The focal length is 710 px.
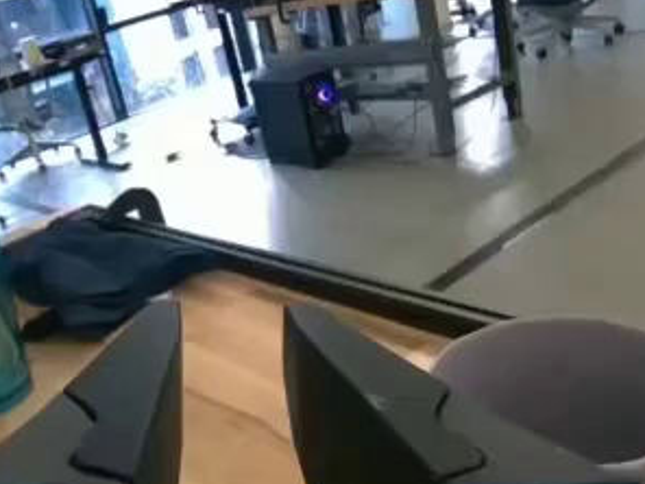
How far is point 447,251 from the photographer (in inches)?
108.11

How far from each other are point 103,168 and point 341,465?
4.783 metres

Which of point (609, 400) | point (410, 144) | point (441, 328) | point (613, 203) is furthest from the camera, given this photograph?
point (410, 144)

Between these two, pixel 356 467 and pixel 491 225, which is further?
pixel 491 225

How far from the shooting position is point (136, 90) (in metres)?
5.055

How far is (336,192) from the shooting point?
3575 millimetres

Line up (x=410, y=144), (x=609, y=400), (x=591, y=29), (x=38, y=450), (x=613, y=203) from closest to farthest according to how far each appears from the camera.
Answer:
(x=38, y=450) → (x=609, y=400) → (x=613, y=203) → (x=410, y=144) → (x=591, y=29)

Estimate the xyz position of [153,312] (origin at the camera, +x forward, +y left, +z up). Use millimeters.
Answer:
(99, 24, -10)

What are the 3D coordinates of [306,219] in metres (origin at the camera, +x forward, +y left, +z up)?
(3.337, 0.089, 0.108)

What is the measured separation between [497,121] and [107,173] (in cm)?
239.3

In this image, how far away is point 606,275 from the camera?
7.819 feet

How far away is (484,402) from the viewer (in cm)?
29.4

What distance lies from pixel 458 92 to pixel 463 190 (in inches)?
38.40

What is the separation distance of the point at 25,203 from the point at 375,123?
220.8 cm

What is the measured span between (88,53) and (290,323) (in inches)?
200.44

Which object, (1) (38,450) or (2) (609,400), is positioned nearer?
(1) (38,450)

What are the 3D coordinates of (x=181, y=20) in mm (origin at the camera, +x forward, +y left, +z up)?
(5115, 1041, 1643)

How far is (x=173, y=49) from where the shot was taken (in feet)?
16.779

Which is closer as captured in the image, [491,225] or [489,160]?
[491,225]

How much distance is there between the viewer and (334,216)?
327.0 centimetres

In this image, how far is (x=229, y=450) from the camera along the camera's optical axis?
407mm

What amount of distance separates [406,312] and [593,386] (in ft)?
0.735

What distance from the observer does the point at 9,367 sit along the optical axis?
481 mm
